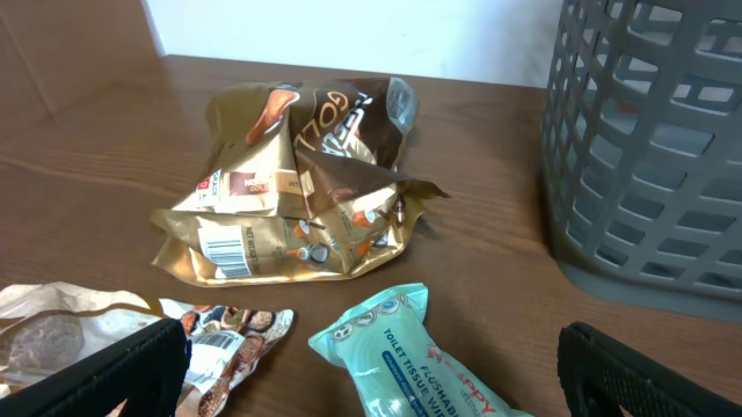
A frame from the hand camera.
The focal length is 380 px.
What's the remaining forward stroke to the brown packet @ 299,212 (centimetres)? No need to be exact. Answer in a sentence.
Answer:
Along the gripper's pointing direction, the brown packet @ 299,212 lies ahead of the fingertips by 16 centimetres.
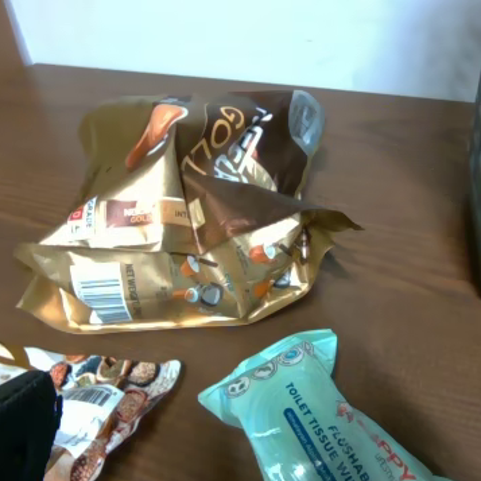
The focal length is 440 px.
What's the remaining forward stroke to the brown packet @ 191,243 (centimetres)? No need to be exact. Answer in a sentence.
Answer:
Along the gripper's pointing direction, the brown packet @ 191,243 lies ahead of the fingertips by 16 centimetres.
